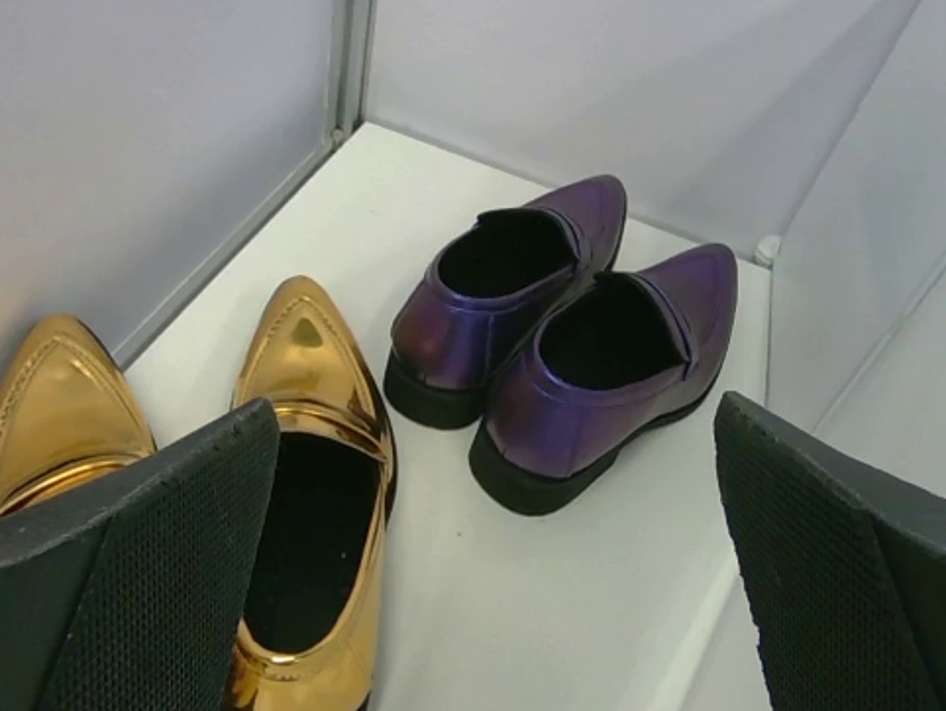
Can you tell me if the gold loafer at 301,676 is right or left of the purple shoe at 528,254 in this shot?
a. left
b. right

a

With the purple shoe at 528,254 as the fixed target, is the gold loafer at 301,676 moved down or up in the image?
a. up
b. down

a

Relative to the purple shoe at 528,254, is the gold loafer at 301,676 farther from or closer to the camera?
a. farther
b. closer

b

